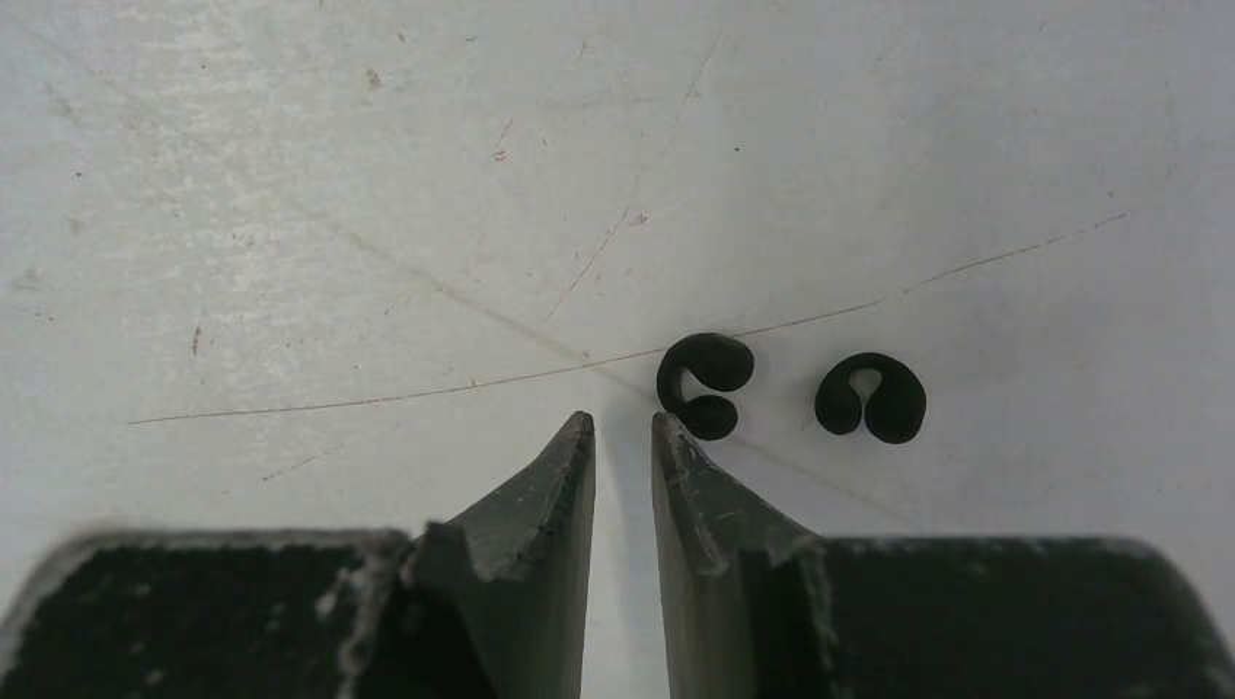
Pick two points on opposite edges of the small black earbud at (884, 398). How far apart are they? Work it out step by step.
True size ~ 2.7 cm
Edges: (819, 387), (925, 405)
Size in pixels = sqrt((925 - 819)**2 + (405 - 387)**2) = 108 px
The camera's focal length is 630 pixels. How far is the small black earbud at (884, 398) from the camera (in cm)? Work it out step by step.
Distance = focal length * true size / size in pixels = 630 * 2.7 / 108 = 15.8 cm
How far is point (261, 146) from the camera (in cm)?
14.4
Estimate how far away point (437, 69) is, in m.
0.145
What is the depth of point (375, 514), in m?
0.162
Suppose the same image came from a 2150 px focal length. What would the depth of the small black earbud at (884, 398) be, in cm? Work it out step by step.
Distance = focal length * true size / size in pixels = 2150 * 2.7 / 108 = 53.8 cm
